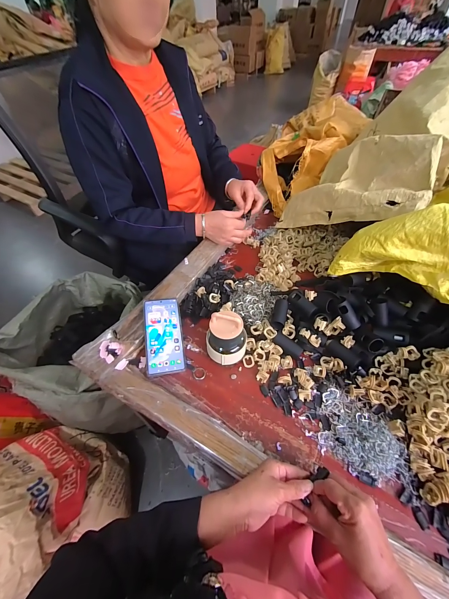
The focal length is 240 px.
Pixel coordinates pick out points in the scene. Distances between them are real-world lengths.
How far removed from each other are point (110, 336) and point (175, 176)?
1.496ft

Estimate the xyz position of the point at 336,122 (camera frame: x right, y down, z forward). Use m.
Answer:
(0.362, -0.572, 0.786)

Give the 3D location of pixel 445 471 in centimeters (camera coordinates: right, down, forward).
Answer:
(32.1, 25.0, 35.3)

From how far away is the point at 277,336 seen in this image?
0.505 meters

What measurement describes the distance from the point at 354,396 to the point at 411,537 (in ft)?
0.621

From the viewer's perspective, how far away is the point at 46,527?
1.908ft

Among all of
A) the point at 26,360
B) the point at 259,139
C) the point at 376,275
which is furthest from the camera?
the point at 259,139

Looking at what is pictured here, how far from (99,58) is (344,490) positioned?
83.2cm

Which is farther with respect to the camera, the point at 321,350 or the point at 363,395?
the point at 321,350

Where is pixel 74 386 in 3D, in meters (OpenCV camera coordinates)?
(-0.387, 0.224, 0.629)

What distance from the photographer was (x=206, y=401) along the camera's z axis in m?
0.456

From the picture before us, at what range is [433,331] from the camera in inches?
18.22

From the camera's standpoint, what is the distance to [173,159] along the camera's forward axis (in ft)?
2.108

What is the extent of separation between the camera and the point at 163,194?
663 mm

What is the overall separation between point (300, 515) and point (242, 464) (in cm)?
9.7

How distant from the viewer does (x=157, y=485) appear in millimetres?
919

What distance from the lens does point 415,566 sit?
12.22 inches

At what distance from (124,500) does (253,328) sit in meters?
0.769

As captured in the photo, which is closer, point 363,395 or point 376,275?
point 363,395

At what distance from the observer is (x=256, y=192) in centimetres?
68.5

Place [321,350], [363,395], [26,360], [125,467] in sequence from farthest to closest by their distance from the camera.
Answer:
[125,467] → [26,360] → [321,350] → [363,395]

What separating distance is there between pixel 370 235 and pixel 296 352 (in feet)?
0.875
